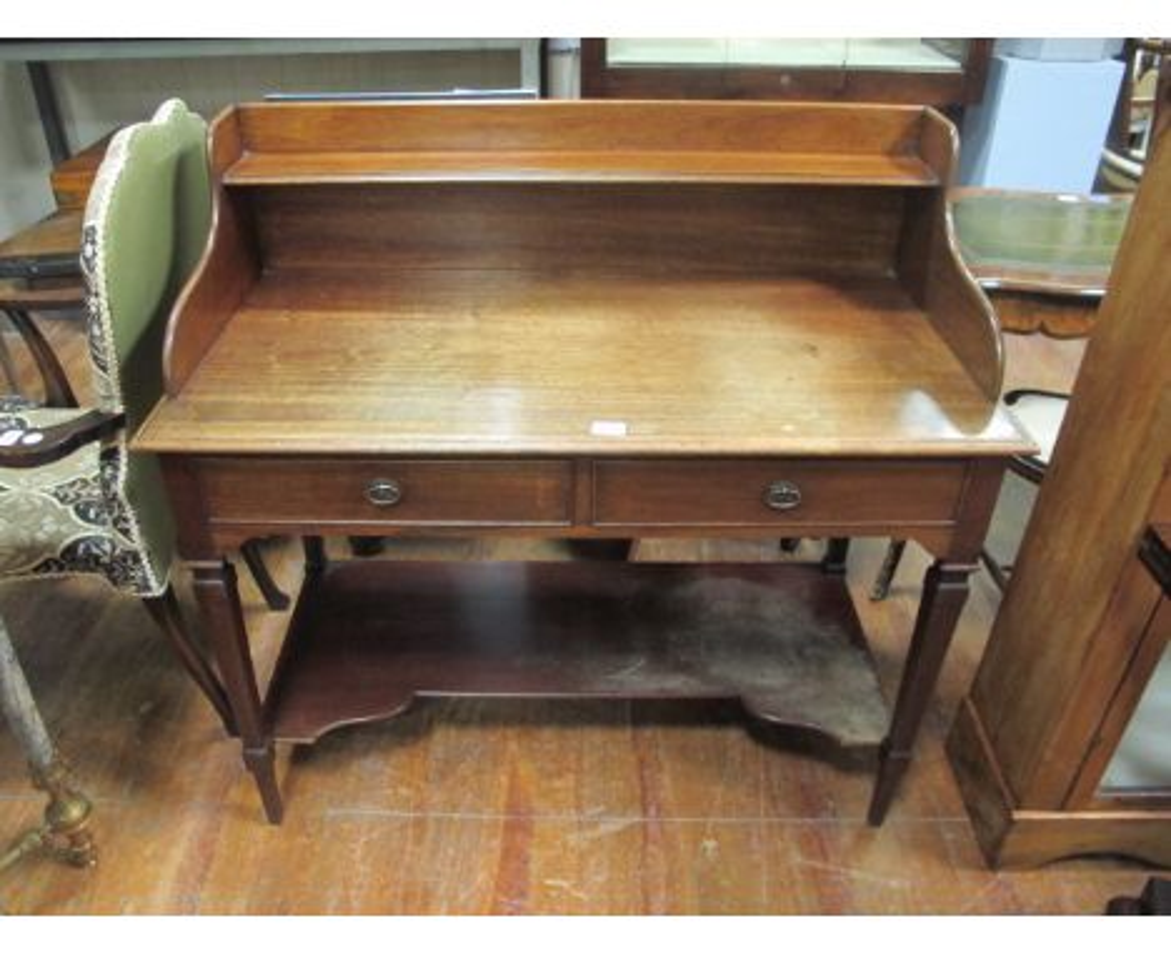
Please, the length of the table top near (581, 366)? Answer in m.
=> 0.970 m
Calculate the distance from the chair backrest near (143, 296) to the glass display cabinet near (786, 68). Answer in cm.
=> 165.2 cm
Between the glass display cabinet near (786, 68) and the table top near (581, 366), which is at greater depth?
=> the glass display cabinet
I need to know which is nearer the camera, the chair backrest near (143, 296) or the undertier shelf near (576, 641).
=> the chair backrest
